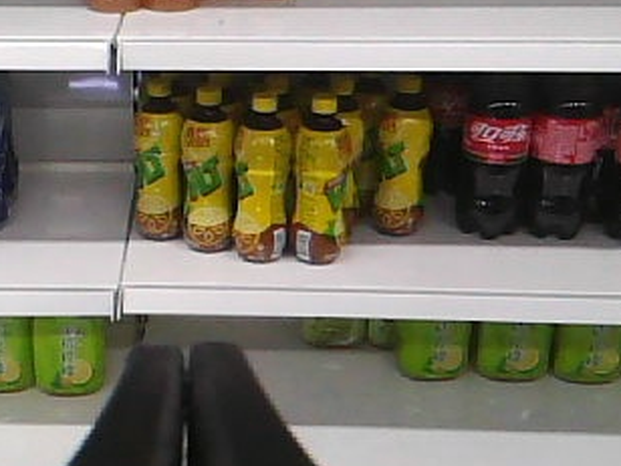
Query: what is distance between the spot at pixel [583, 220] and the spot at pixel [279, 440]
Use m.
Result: About 1.29 metres.
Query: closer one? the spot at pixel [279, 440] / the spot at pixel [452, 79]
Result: The spot at pixel [279, 440].
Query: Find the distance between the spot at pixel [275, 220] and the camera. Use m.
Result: About 1.19 metres.
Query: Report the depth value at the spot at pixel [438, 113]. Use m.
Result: About 1.29 metres.
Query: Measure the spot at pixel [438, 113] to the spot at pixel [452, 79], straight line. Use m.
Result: About 0.05 metres.
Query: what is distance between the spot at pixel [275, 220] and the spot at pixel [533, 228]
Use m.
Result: About 0.34 metres.
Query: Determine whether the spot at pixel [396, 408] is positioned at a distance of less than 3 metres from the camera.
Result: Yes.
